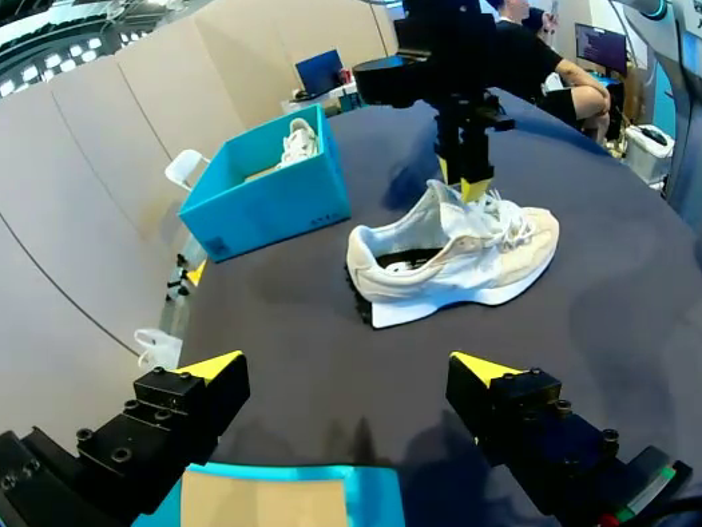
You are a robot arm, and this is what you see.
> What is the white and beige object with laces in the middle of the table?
It is a sneaker.
> Estimate depth: the point at column 270, row 195.
Around 456 millimetres
> In terms of distance from the camera, does the shoe at column 452, row 264 exceed the point at column 433, row 324?
No
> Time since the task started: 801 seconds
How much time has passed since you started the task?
801 seconds
> How far is it from the point at column 495, row 335 over to the shoe at column 452, row 264?
Around 106 millimetres
> Say which is more distant from the camera: the point at column 496, row 332 or the point at column 114, row 174.
The point at column 114, row 174
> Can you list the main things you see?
Shoes, blue boxes, grippers, table, monitors, a seated person
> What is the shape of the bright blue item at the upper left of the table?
Rectangular, like an open box
